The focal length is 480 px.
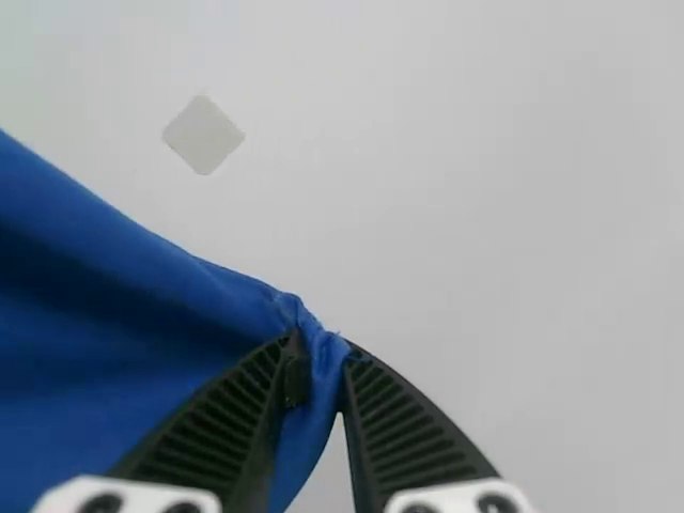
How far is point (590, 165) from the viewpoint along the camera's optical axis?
43.7cm

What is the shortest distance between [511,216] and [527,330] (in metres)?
0.108

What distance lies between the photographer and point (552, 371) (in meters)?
0.452

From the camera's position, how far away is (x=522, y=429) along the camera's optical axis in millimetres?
460

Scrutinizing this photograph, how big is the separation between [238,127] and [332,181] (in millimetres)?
103

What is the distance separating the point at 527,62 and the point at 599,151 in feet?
0.337

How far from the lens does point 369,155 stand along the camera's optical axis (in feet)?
1.499

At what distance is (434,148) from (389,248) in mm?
103

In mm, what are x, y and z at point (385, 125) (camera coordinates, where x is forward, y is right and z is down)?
(452, 31, -124)

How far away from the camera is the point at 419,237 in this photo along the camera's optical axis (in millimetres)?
460

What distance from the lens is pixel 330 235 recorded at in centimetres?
46.7

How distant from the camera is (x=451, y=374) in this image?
46.4 centimetres

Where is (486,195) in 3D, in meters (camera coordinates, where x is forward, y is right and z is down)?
(0.451, 0.126, -0.058)

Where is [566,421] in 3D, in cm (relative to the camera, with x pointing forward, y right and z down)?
(45.5, 20.2, 15.5)

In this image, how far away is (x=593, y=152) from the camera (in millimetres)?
436

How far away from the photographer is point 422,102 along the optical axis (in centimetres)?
44.7

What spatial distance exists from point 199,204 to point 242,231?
0.050 meters

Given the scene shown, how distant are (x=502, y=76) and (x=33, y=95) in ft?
1.410
